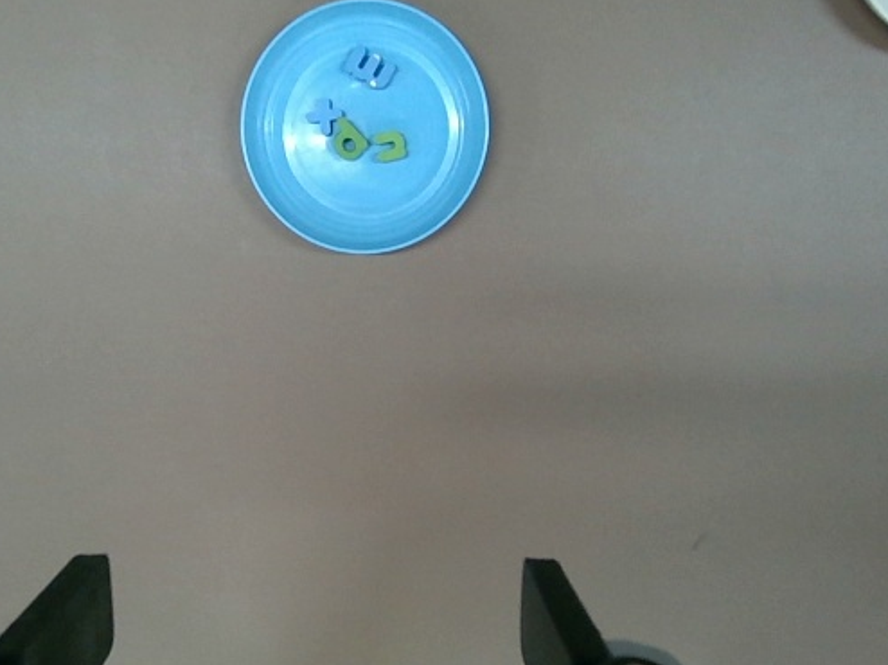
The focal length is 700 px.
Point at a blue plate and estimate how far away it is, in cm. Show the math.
Pixel: (364, 103)
Edge pixels: (241, 125), (488, 125)
Size in the image = 488 - 241 = 247 px
True size ≈ 19.9 cm
Depth = focal length × true size / size in the image = 700 × 19.9 / 247 = 56.4 cm
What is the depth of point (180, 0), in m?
0.565
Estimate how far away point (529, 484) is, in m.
0.638
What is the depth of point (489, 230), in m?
0.596
